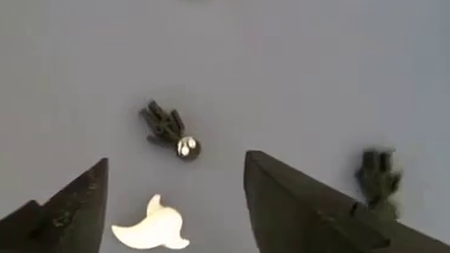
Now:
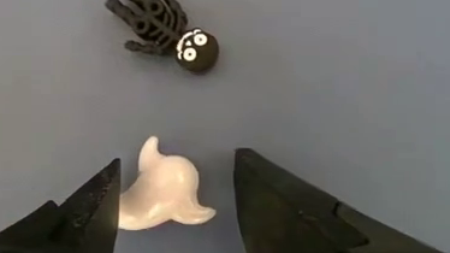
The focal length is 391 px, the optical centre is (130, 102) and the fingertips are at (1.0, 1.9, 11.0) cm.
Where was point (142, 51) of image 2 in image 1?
[156, 144]
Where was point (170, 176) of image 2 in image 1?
[165, 219]
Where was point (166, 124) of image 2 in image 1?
[165, 188]
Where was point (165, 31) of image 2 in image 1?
[172, 135]
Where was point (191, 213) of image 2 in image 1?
[175, 242]
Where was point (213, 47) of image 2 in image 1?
[198, 148]
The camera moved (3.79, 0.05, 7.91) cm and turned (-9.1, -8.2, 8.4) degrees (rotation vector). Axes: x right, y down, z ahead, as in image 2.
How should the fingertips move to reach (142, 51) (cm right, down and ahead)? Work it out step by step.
Match in image 1: (156, 144)
Lens distortion: small
With the camera's turn undone = (156, 144) rotated by (9.1, 8.2, -8.4) degrees = (214, 74)
Disparity in x = 214 - 142 = 72 px
Pixels from centre = 214 - 130 = 84 px
Depth = (focal length * move right - pixels from centre * move ahead) / disparity = (391 * 3.79 - 84 * 7.91) / 72 = (1481.89 - 664.44) / 72 = 817.45 / 72 = 11.4 cm
Right of the camera = (x - centre x) * depth / focal length = (142 - 130) * 11.4 / 391 = 0.3 cm
Down from the camera = (y - centre y) * depth / focal length = (51 - 102) * 11.4 / 391 = -1.5 cm
Offset = (right, down, depth) - fingertips = (0.3, -1.5, 11.4) - (1.0, 1.9, 11.0) = (-0.7, -3.4, 0.4) cm
If I closed now, would that point be between the fingertips? no
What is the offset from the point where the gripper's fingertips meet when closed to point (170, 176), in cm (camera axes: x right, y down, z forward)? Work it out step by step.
Match in image 1: (165, 219)
Lens distortion: small
With the camera's turn undone = (165, 219) rotated by (9.1, 8.2, -8.4) degrees = (233, 146)
Disparity in x = 233 - 170 = 63 px
Pixels from centre = 233 - 130 = 103 px
Depth = (focal length * move right - pixels from centre * move ahead) / disparity = (391 * 3.79 - 103 * 7.91) / 63 = (1481.89 - 814.73) / 63 = 667.16 / 63 = 10.6 cm
Right of the camera = (x - centre x) * depth / focal length = (170 - 130) * 10.6 / 391 = 1.1 cm
Down from the camera = (y - centre y) * depth / focal length = (176 - 102) * 10.6 / 391 = 2.0 cm
Offset = (right, down, depth) - fingertips = (1.1, 2.0, 10.6) - (1.0, 1.9, 11.0) = (0.1, 0.1, -0.4) cm
If I closed now, would that point be between the fingertips? yes
